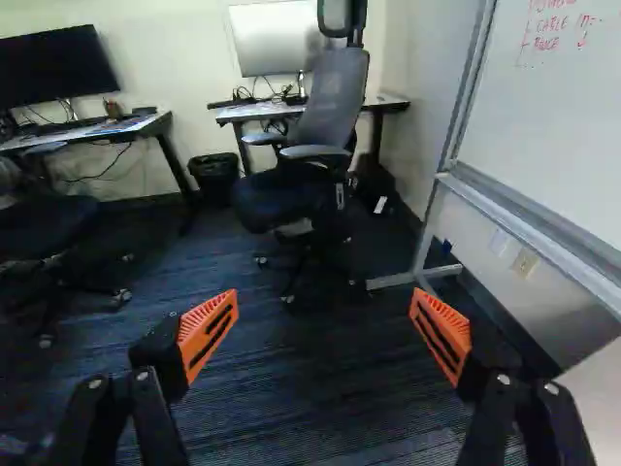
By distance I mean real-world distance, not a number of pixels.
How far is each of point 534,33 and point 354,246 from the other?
1.195m

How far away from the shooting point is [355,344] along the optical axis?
3.417 ft

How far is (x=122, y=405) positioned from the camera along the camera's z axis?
0.328 feet

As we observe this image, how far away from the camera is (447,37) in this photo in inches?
44.32

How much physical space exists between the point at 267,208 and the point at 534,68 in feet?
2.904

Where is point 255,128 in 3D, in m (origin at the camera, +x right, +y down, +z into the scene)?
(-0.511, -0.913, 1.860)

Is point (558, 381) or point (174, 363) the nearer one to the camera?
point (174, 363)

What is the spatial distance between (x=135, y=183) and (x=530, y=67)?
257.0 cm

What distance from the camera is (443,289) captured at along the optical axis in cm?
122.8

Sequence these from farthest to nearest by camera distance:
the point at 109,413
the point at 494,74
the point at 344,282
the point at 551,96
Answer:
the point at 344,282
the point at 494,74
the point at 551,96
the point at 109,413

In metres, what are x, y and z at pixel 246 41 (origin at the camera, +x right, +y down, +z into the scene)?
(-0.461, -1.283, 1.461)

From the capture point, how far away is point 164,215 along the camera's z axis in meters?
1.972

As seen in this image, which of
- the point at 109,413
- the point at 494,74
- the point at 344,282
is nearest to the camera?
the point at 109,413

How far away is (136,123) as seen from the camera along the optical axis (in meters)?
1.421

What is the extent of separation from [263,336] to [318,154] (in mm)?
847

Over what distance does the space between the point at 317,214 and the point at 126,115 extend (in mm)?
1742

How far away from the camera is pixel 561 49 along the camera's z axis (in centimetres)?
44.5

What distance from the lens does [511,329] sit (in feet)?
3.224

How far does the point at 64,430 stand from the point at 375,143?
225.6 cm

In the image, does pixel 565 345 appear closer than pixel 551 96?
No

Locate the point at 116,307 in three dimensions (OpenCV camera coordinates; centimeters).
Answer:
(-110.5, 35.6, 124.7)

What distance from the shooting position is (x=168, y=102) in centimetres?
167.6

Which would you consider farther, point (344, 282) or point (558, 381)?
point (344, 282)
